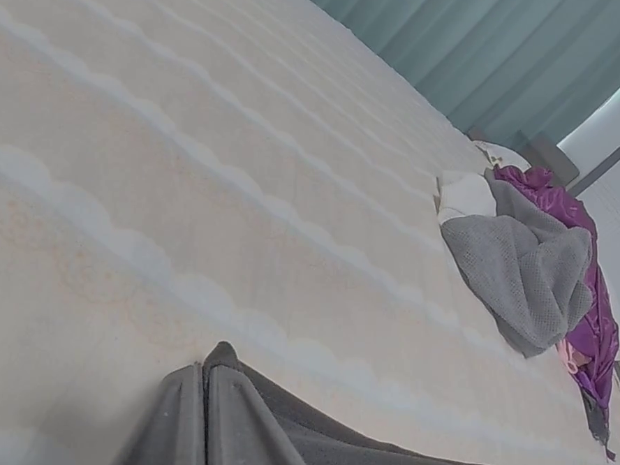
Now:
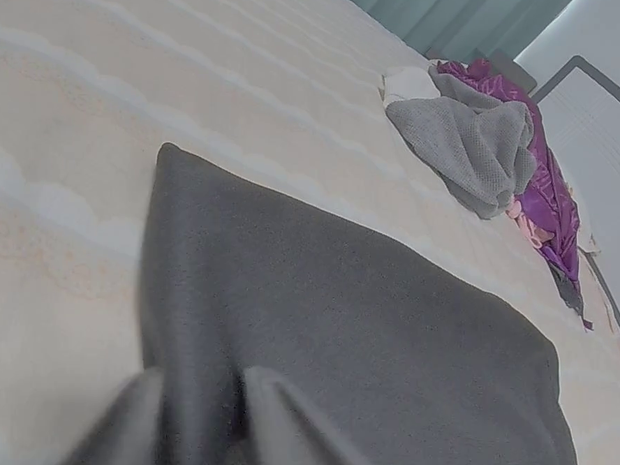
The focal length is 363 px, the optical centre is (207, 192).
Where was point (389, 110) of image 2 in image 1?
[446, 230]
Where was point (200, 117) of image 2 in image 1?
[237, 289]
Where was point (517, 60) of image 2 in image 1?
[561, 146]
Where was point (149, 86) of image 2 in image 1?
[176, 243]
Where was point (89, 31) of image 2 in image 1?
[109, 147]
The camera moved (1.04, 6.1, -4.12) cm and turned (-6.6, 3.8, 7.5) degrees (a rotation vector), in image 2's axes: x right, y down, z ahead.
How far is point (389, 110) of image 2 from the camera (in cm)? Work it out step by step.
Match in image 1: (446, 230)
Lens distortion: too large to triangulate
Depth by eye ≈ 37.7 cm
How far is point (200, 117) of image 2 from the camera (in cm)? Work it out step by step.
Match in image 1: (237, 289)
Lens distortion: small
Corrected for the turn = (237, 289) rotated by (6.6, -3.8, -7.5) degrees = (222, 242)
Disparity in y = 242 - 117 = 125 px
Pixels from centre = 242 - 192 = 50 px
Depth = (focal length × move down - pixels from centre × move ahead) / disparity = (363 × 6.1 - 50 × (-4.12)) / 125 = (2214.3 - (-206)) / 125 = 2420.3 / 125 = 19.4 cm
